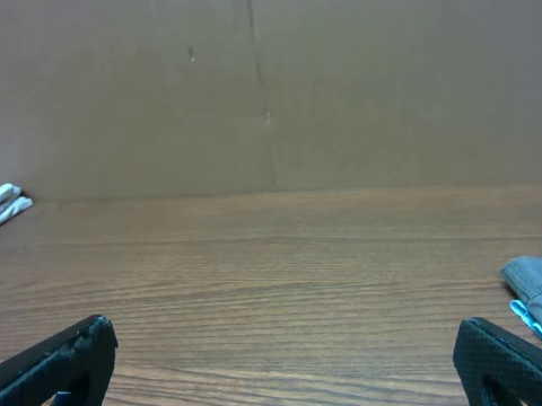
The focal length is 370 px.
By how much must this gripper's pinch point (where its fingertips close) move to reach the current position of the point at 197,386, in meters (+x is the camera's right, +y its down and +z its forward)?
(-0.064, 0.118, 0.211)

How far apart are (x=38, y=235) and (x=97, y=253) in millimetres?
153

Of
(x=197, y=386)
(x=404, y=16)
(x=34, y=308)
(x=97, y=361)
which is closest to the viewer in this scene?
(x=97, y=361)

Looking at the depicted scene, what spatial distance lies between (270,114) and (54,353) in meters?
0.536

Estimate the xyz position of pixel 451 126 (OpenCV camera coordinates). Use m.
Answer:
(0.273, -0.115, 0.542)

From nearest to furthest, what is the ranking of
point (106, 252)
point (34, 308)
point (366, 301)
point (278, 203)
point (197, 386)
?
point (197, 386) → point (366, 301) → point (34, 308) → point (106, 252) → point (278, 203)

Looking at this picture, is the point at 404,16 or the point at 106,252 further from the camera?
the point at 106,252

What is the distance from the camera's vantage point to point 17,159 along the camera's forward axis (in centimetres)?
69.8

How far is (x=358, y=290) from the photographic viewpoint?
0.386 m

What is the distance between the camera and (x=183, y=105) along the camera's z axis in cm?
59.6

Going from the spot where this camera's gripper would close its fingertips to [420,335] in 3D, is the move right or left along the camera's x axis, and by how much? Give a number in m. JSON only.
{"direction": "right", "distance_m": 0.130}

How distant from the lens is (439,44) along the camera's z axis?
0.496 meters

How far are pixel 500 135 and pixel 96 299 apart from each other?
0.598 metres

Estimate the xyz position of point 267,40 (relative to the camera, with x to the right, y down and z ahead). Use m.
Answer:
(-0.005, -0.237, 0.531)

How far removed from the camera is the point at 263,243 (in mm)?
496

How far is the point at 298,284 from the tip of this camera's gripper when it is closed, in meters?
0.318

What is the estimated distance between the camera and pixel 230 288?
1.366 ft

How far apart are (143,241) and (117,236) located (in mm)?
54

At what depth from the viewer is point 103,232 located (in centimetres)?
58.3

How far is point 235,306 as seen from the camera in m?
0.389

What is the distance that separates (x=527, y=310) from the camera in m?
0.316

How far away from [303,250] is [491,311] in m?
0.216

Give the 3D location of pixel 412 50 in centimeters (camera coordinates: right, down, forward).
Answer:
(19.9, -21.5, 50.5)

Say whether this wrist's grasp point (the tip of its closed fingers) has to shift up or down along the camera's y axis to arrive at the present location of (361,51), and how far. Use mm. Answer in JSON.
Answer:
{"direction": "up", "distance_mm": 251}

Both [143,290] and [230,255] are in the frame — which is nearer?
[143,290]

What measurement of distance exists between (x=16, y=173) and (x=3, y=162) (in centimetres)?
2.7
